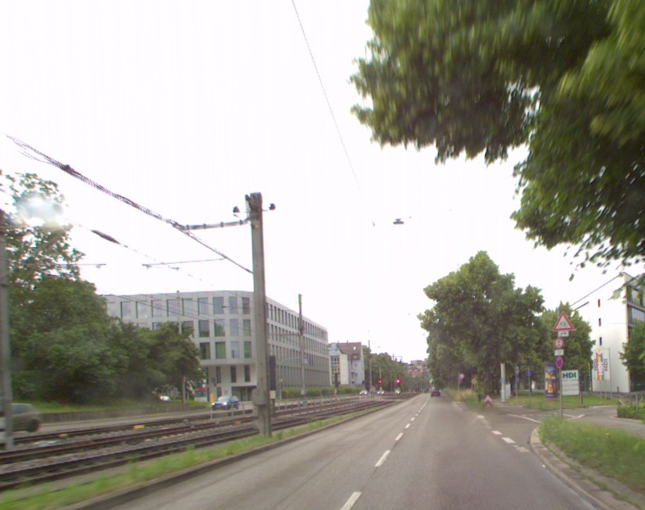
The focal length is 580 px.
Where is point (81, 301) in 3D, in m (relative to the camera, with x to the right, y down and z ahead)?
(-21.07, 4.54, 57.88)

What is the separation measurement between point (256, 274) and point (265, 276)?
0.36 metres

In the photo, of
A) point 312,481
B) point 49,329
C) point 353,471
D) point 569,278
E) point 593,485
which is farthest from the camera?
point 49,329

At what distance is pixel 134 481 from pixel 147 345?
5059cm

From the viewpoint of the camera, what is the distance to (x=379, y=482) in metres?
9.29

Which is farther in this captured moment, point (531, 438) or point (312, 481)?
point (531, 438)

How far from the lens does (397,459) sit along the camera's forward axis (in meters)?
12.2

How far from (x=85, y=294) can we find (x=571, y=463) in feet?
162

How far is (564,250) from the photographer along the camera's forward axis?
32.3 ft

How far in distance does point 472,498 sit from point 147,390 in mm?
55142

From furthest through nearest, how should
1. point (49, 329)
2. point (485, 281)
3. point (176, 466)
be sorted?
point (49, 329) > point (485, 281) > point (176, 466)

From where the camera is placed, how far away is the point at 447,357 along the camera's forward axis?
73.9 metres

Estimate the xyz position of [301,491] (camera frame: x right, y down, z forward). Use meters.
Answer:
(-0.35, 3.64, 8.94)

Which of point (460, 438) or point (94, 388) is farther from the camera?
point (94, 388)

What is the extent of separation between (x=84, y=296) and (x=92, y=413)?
12.3 m

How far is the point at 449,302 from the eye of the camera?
36.6 metres

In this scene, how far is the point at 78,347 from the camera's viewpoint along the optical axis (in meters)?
48.9

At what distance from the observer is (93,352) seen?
1871 inches

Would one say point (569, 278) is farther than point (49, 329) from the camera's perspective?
No

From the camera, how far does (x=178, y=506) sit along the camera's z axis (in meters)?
8.25

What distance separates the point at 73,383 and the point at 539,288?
34475 millimetres

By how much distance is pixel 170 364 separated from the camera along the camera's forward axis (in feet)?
183

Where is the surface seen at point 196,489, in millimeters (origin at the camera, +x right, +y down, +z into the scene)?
(-2033, 3738, 9471)
